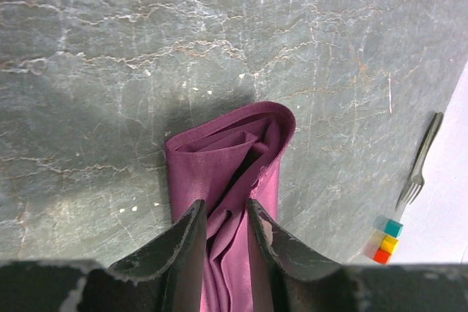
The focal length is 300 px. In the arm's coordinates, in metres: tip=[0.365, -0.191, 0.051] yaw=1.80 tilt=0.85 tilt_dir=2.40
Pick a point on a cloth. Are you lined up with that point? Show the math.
Cloth: pixel (223, 156)
Spot straight below the gripper: (193, 186)
Error right in the image ≈ 0.017 m
Error up in the image ≈ 0.016 m
Image right, in the arm's axes = (cos(yaw), sin(yaw)) = (cos(1.80), sin(1.80)) = (-0.227, 0.974)
Image up, in the arm's axes = (-sin(yaw), cos(yaw)) = (-0.974, -0.227)
Move = error right · image right + error up · image up = 0.017 · (-0.227, 0.974) + 0.016 · (-0.974, -0.227) = (-0.019, 0.013) m
Goal = tip + move = (0.365, -0.191) + (-0.019, 0.013) = (0.346, -0.178) m
Length of the move = √((-0.019)² + 0.013²) = 0.023 m
Lined up (within 0.02 m)? 0.023 ≥ 0.02, so no
